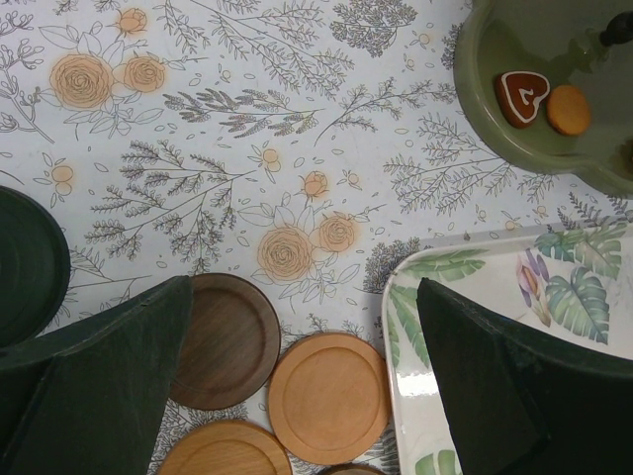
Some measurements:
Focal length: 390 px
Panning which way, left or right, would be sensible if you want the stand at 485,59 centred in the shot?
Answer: right
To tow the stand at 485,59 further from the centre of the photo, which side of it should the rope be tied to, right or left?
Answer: right
